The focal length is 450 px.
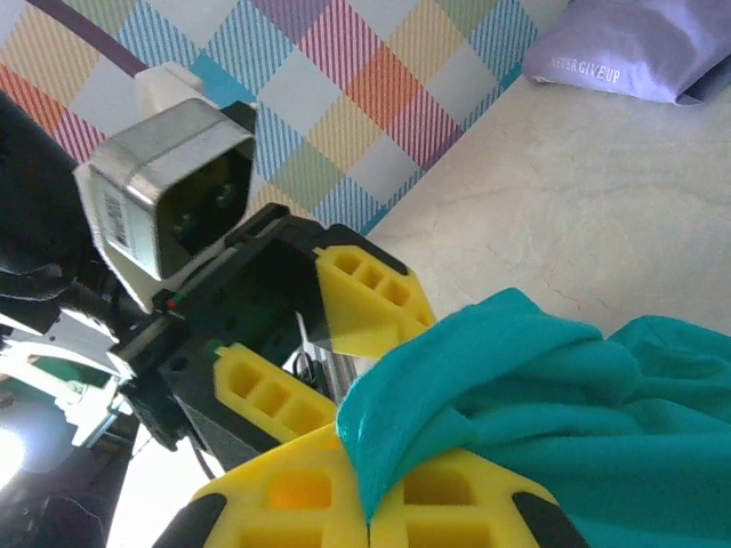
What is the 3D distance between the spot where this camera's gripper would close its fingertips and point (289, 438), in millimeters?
48

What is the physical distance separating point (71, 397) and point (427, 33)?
1.27 metres

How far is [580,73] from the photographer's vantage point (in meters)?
0.48

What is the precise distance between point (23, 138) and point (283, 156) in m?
0.53

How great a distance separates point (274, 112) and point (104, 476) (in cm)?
322.7

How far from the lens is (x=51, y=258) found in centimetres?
18.3

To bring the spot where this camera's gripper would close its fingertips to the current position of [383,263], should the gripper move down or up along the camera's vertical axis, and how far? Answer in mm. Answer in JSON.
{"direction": "up", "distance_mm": 40}

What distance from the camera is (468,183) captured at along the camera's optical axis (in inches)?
22.77

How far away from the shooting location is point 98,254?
0.20 meters

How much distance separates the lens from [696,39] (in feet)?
1.20

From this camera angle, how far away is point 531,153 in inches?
20.30

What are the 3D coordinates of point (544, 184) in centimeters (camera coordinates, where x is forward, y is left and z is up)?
(47.1, -19.4, 9.6)

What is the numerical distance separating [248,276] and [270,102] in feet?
1.72

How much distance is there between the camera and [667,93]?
0.37 meters

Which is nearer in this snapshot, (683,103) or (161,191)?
(161,191)

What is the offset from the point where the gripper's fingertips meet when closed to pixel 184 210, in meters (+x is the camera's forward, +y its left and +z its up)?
(0.037, 0.053, 0.054)

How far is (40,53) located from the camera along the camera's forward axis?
0.54 m

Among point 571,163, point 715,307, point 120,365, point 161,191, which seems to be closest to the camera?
point 161,191

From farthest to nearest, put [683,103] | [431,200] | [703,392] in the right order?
[431,200] > [683,103] > [703,392]

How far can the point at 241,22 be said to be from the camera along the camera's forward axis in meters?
0.58

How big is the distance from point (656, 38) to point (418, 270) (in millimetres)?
324

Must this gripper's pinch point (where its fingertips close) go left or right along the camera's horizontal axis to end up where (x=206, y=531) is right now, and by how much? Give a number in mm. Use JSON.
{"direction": "left", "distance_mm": 21}

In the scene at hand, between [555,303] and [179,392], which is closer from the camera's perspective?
[179,392]

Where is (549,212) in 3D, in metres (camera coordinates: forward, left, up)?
(0.444, -0.188, 0.062)

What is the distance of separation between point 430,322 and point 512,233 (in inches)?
12.87

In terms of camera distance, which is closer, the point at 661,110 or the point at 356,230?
the point at 661,110

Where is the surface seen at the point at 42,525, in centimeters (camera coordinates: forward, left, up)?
(269.5, 192.1, -151.5)
